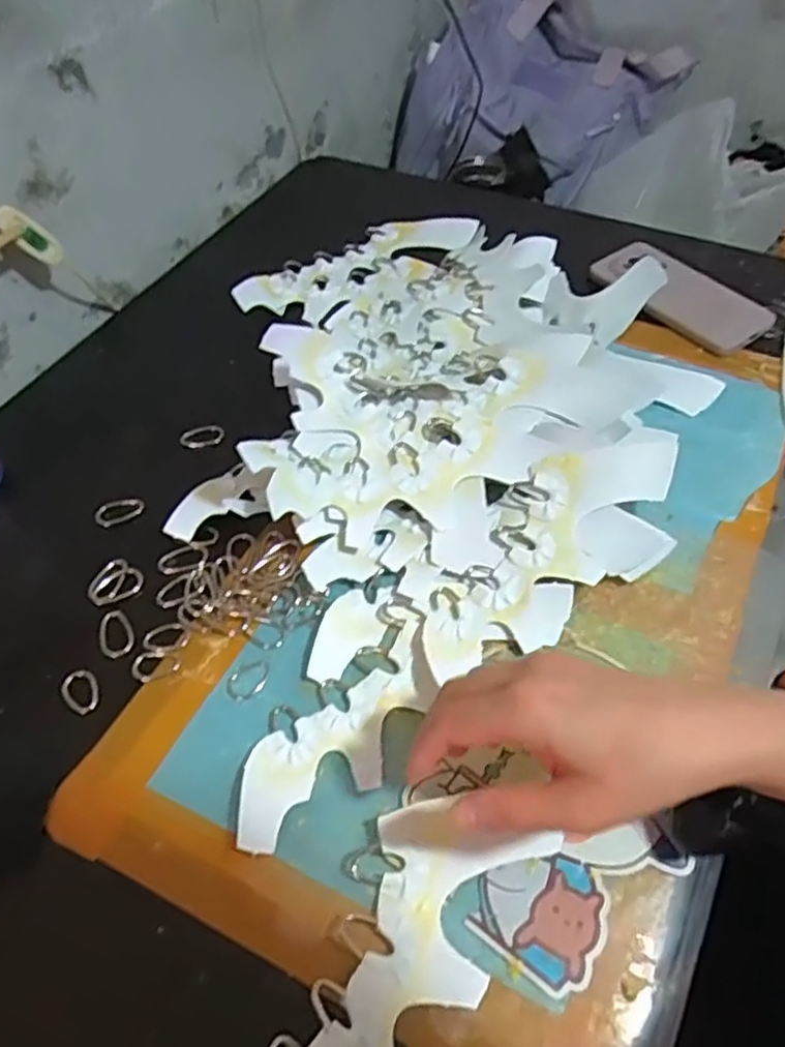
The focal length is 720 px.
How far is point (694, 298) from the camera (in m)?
0.664
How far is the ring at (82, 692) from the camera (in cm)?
44.4
